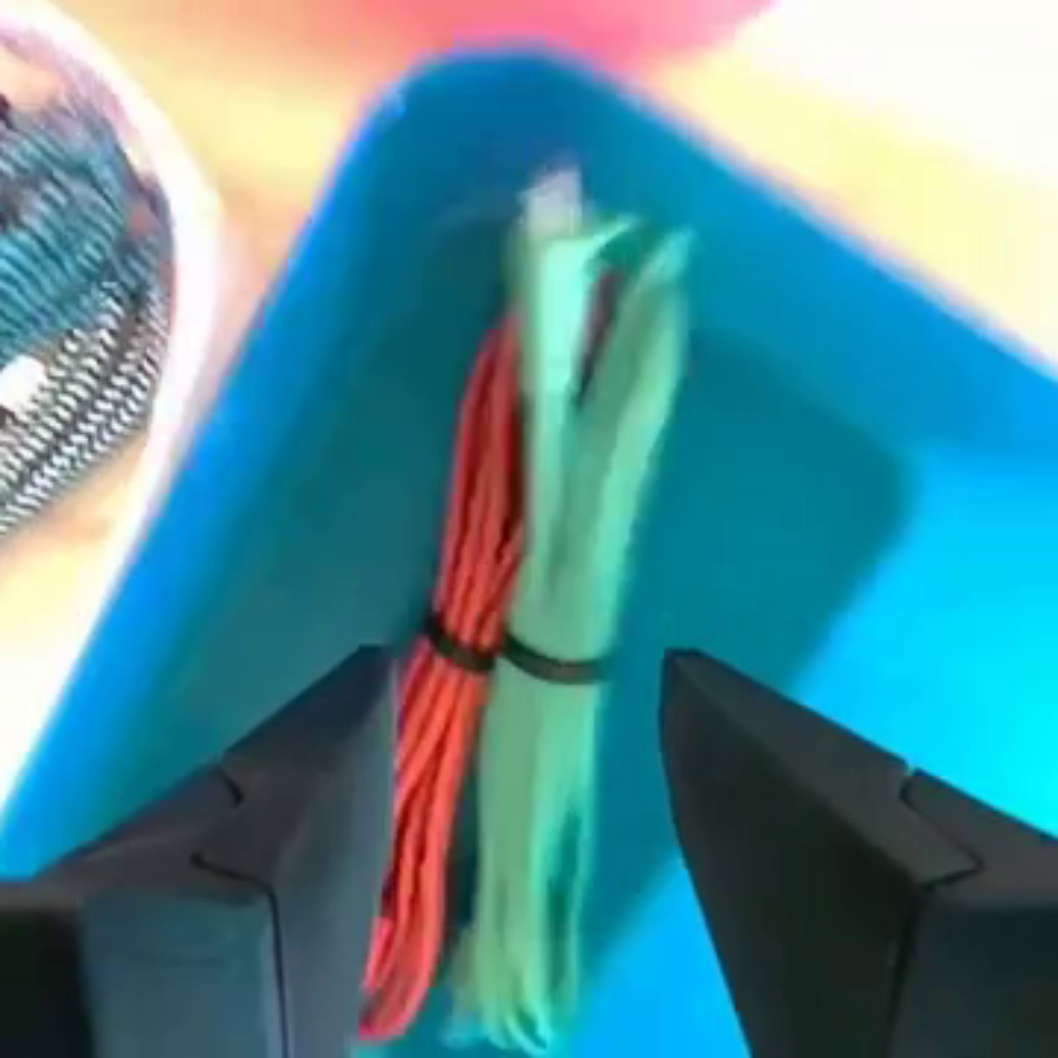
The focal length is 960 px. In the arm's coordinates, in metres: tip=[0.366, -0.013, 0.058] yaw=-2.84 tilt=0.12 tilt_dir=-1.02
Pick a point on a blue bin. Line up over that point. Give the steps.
Blue bin: pixel (938, 548)
Going straight down, the gripper lands at: (521, 562)
Gap right in the picture: about 0.081 m
Gap up in the picture: about -0.003 m
Picture right, in the arm's axes = (cos(yaw), sin(yaw)) = (cos(-2.84), sin(-2.84)) = (-0.955, -0.297)
Picture up, in the arm's axes = (-sin(yaw), cos(yaw)) = (0.297, -0.955)
Move = gap right * picture right + gap up * picture up = 0.081 * (-0.955, -0.297) + (-0.003) * (0.297, -0.955) = (-0.078, -0.021) m
Target = tip + move = (0.366, -0.013) + (-0.078, -0.021) = (0.288, -0.034) m
Distance to move = sqrt((-0.078)^2 + (-0.021)^2) = 0.081 m
Lined up already (within 0.02 m)? 0.081 >= 0.02, so no
